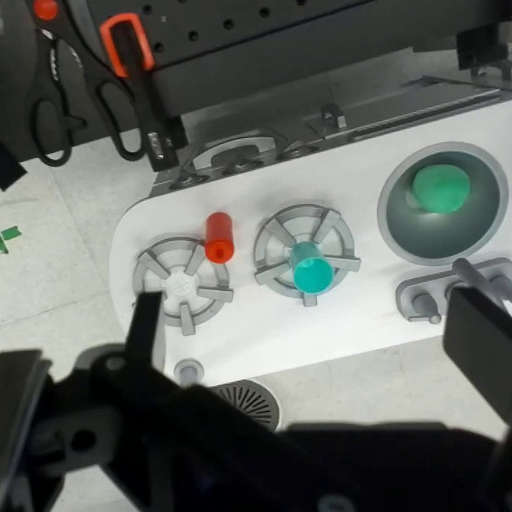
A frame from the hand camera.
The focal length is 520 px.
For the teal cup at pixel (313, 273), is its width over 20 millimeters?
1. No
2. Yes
2

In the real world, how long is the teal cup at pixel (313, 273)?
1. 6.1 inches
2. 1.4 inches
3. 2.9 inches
3

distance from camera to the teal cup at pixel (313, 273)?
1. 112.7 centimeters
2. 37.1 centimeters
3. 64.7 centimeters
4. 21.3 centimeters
3

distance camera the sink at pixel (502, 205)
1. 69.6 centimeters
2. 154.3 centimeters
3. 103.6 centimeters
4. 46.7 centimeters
1

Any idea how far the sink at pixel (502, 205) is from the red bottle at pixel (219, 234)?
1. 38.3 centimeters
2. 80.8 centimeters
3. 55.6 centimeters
1

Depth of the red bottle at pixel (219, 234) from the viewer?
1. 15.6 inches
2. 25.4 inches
2

